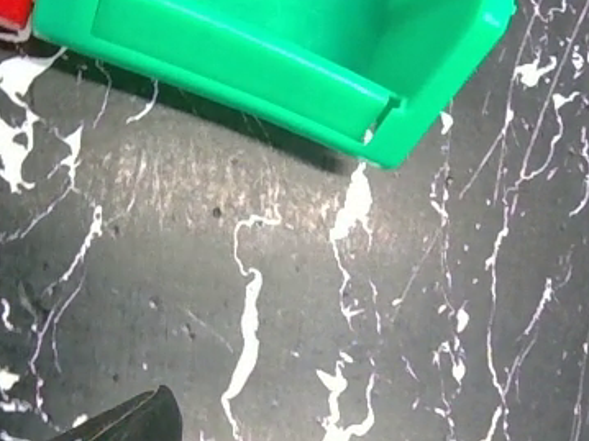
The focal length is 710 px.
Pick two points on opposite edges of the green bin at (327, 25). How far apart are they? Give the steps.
Actual size ≈ 12.4 cm
Edges: (64, 45), (493, 45)
Size in pixels = 493 - 64 = 429 px
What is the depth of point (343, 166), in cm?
27.4
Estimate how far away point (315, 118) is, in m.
0.23
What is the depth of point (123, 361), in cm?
24.8
